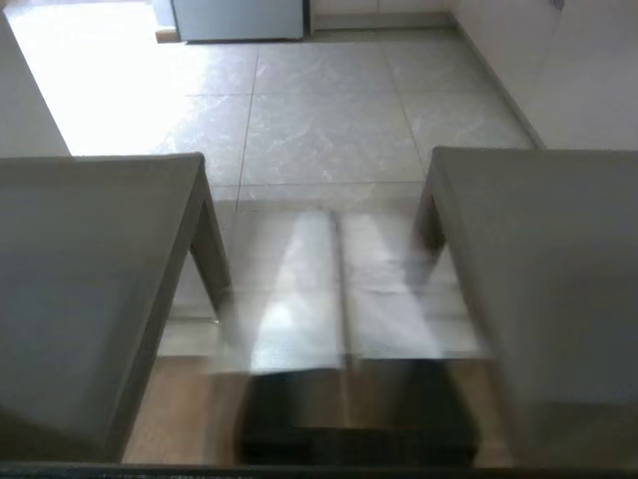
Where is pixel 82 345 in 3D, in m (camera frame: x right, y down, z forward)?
(-0.191, 0.086, 0.336)

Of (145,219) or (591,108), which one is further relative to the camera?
(591,108)

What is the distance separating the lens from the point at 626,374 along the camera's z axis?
33.6 cm

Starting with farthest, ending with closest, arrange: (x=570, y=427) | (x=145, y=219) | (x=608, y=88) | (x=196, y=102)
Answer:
(x=196, y=102) > (x=608, y=88) > (x=145, y=219) > (x=570, y=427)

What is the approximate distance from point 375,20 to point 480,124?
91.7 centimetres

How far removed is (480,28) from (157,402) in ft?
6.183

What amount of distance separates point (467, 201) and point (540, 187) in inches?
3.40

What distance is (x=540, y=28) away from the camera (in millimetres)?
1405

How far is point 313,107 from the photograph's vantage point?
1.726 metres

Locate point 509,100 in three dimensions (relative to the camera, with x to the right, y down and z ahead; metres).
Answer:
(0.708, -0.518, 1.651)

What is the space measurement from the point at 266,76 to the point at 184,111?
422 mm

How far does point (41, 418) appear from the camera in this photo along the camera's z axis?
29.3 centimetres

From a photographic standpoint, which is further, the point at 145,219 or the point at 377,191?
the point at 377,191

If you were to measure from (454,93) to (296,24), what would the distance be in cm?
85.6

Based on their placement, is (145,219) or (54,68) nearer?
(145,219)

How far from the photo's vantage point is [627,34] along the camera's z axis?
104.0cm

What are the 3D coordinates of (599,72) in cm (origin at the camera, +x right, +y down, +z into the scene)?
(71.2, -42.3, 113.4)

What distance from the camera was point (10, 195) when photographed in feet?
1.510

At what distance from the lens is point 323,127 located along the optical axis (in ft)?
5.338

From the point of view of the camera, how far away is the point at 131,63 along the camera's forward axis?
1.974 metres

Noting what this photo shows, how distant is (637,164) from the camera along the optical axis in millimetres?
515

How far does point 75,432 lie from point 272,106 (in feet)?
5.212

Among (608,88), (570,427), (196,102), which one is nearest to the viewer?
(570,427)
